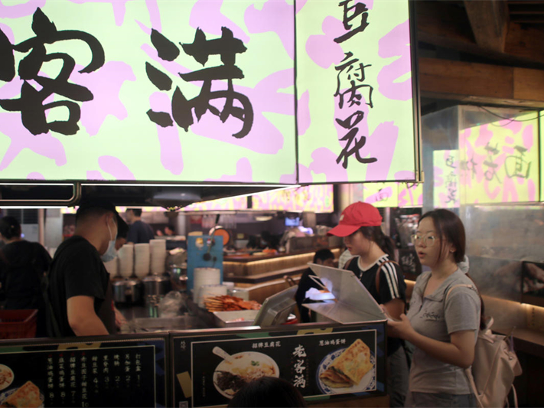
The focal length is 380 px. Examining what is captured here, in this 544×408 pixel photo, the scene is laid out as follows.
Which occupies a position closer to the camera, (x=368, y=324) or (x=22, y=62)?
(x=22, y=62)

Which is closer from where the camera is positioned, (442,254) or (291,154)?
(291,154)

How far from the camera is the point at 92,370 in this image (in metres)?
1.41

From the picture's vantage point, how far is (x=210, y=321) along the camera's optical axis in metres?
2.97

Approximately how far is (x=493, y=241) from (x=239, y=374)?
3.87m

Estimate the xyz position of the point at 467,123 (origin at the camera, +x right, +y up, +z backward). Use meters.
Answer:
(2.22, 0.91, -4.32)

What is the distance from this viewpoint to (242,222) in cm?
1450

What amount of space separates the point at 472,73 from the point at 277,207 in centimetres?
479

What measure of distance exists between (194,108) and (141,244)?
456 cm

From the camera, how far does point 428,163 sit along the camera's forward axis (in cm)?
447

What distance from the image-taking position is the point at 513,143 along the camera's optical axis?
14.3 ft

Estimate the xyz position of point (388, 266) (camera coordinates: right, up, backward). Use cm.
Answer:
(80, -43, -260)

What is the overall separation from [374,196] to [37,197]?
17.1ft

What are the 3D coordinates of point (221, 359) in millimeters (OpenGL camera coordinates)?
(-202, -621, -1502)

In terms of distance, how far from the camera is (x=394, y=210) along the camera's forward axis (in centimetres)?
770

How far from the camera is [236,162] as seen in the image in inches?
56.3

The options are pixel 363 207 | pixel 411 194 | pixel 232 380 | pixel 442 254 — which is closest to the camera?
pixel 232 380

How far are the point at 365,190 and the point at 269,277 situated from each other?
7.72 feet

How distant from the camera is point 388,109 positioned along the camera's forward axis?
1.78 metres

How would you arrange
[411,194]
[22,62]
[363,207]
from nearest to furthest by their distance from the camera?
[22,62] → [363,207] → [411,194]

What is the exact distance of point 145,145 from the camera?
1.34 m

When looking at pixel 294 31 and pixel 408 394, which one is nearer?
pixel 294 31

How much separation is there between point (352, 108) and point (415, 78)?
0.32m
